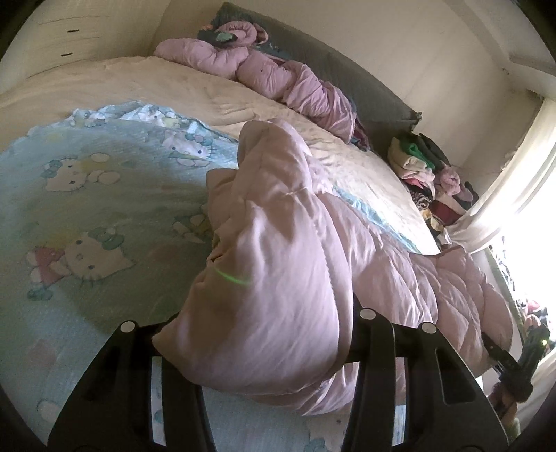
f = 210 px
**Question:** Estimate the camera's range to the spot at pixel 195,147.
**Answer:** 13.9 in.

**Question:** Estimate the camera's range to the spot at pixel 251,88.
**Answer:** 42.6 in.

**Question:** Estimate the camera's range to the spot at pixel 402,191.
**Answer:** 46.4 in.

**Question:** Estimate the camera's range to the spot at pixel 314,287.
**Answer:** 2.9 in.

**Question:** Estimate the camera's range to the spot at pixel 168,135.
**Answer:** 13.0 in.

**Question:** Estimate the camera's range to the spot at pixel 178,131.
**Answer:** 14.2 in.

